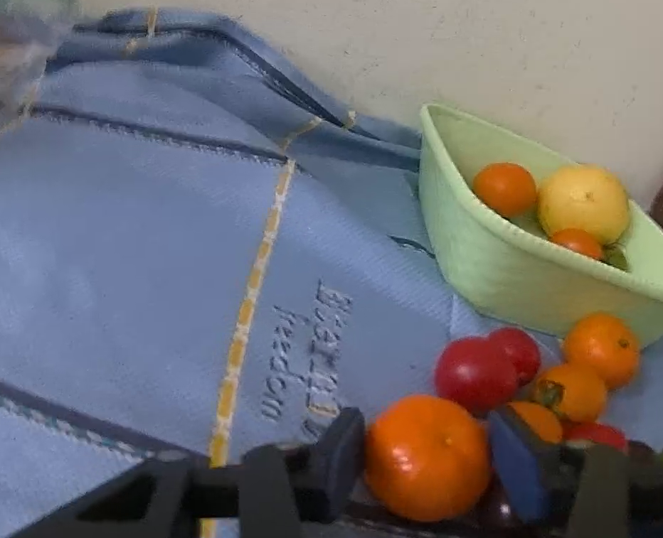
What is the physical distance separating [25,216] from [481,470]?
0.184m

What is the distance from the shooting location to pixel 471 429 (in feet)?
0.439

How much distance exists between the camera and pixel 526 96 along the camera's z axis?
0.329 m

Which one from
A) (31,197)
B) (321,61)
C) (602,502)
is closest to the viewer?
(602,502)

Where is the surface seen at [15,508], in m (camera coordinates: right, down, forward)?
(-0.083, 0.057, 0.106)

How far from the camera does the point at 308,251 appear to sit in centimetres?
22.4

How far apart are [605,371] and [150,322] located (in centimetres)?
18.3

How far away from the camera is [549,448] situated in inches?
3.98

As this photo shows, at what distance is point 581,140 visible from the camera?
349 millimetres

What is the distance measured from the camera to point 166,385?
152mm

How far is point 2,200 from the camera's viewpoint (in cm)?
18.3

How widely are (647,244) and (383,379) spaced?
22.5 centimetres

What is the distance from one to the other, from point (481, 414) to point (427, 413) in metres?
0.048

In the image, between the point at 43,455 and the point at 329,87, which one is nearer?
the point at 43,455

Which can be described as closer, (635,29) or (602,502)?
(602,502)

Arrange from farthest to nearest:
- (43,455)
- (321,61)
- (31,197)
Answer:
(321,61)
(31,197)
(43,455)

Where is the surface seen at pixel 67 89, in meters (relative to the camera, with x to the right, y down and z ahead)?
(-0.142, -0.093, 0.242)

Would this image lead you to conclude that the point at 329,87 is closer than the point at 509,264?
No

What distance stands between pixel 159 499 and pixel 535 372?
154mm

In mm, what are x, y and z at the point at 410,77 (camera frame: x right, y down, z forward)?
(47, -123, 322)

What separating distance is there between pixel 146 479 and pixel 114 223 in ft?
0.436

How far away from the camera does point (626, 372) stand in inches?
8.04

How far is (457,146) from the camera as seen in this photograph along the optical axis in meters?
0.335
